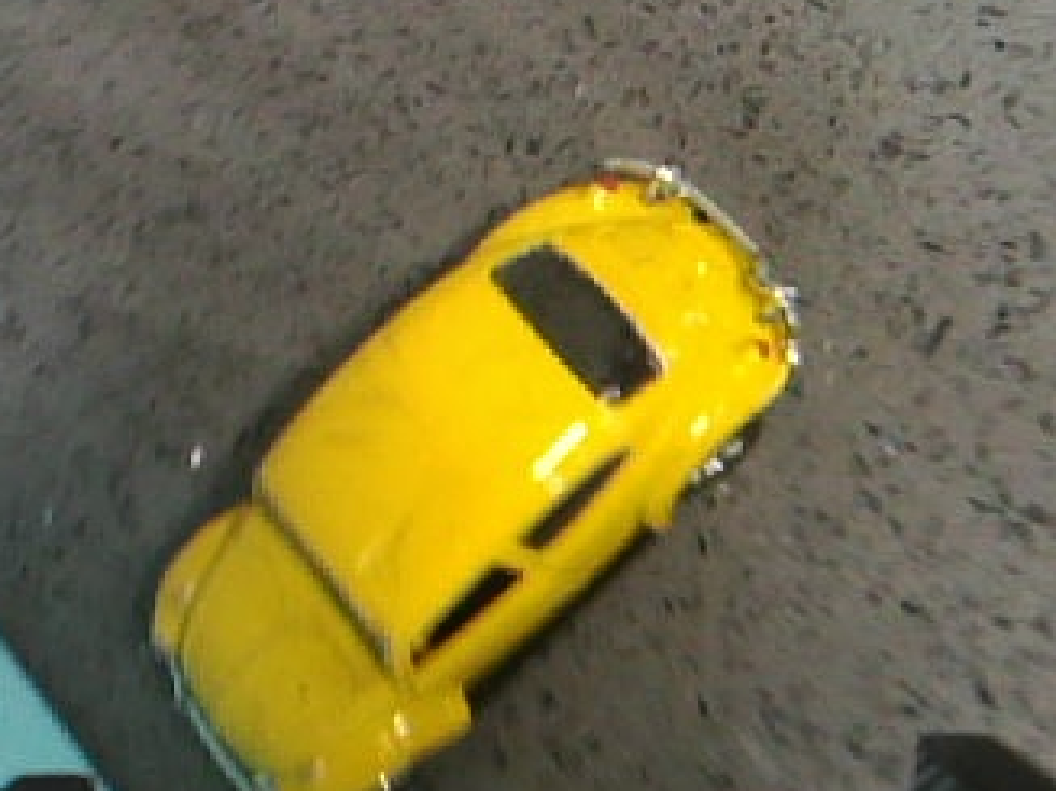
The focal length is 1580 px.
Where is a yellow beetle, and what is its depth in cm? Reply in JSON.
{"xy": [524, 424], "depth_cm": 20.9}
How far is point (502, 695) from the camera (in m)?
0.244
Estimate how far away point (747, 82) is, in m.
0.239
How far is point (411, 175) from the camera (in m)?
0.257
